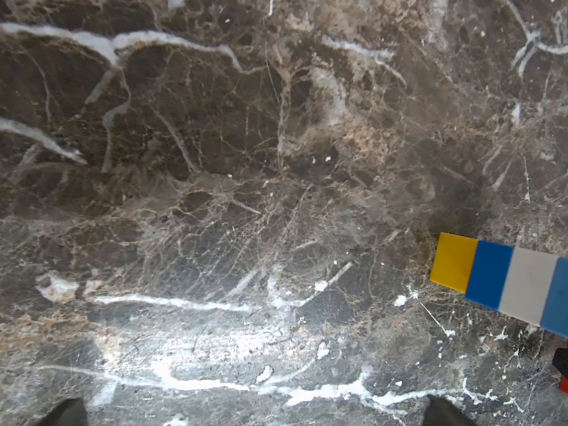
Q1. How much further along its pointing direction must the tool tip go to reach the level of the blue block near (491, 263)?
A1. 0.09m

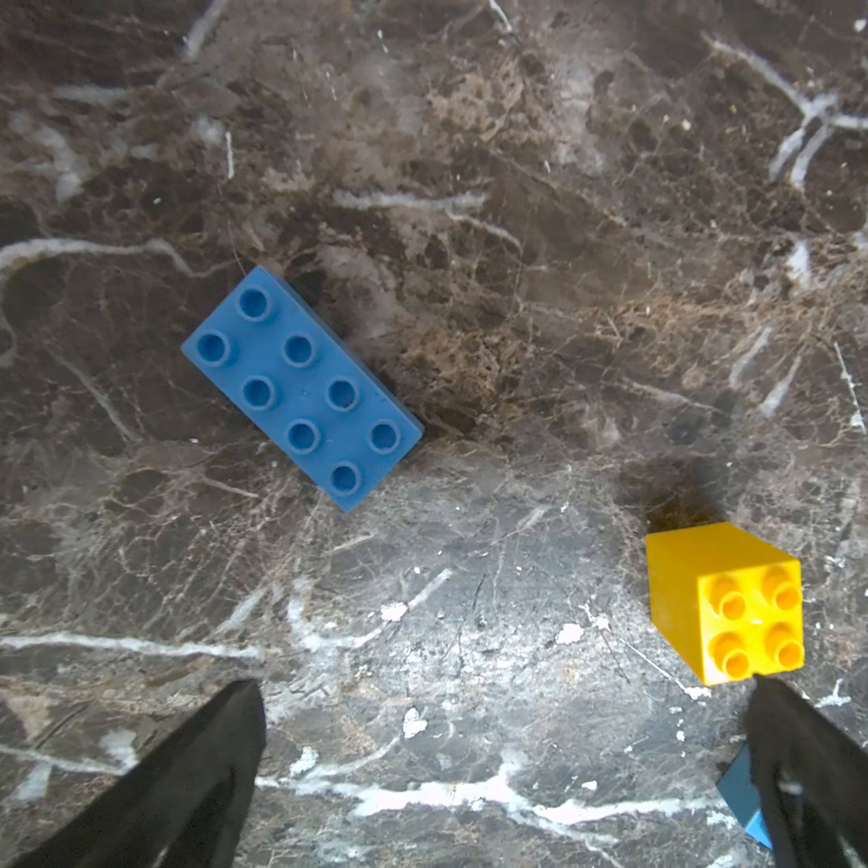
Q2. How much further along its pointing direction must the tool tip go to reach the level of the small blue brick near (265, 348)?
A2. 0.07m

